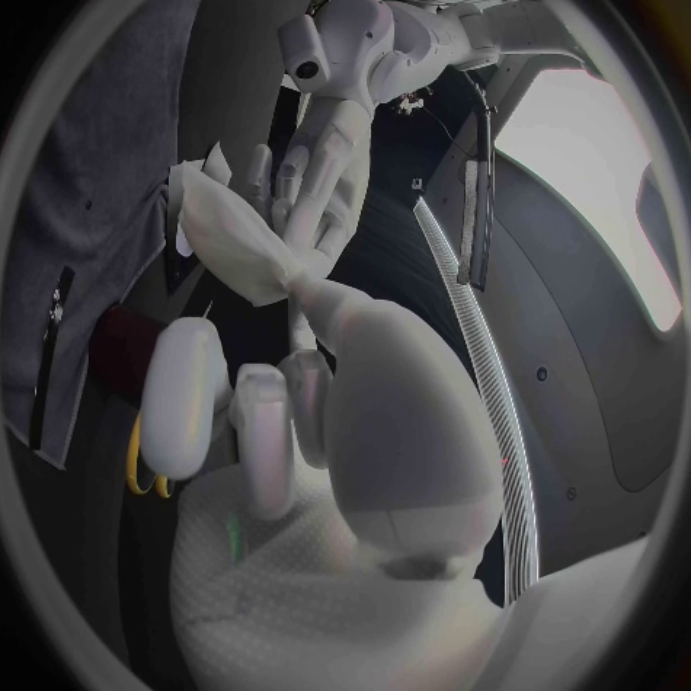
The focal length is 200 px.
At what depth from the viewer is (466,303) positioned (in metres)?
1.62

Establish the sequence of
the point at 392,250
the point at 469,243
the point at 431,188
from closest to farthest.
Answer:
1. the point at 469,243
2. the point at 392,250
3. the point at 431,188

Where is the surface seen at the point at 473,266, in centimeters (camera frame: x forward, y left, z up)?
(56.0, -43.3, 21.2)

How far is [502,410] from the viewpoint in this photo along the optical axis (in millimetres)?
1100

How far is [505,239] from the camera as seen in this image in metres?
1.24

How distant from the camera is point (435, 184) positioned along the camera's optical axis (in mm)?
2246

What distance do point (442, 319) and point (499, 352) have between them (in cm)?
53.9

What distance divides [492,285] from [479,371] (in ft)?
2.03

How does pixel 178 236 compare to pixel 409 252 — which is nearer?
pixel 178 236

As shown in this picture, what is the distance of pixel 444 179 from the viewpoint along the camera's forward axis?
206.5cm

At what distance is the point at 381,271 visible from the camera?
5.313 feet

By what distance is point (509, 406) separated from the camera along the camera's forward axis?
106.7cm

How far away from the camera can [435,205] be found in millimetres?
2247

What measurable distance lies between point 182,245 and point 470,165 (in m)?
0.82

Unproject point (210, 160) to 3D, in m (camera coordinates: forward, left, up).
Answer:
(0.228, 0.231, 0.256)

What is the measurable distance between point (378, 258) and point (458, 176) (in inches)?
56.02
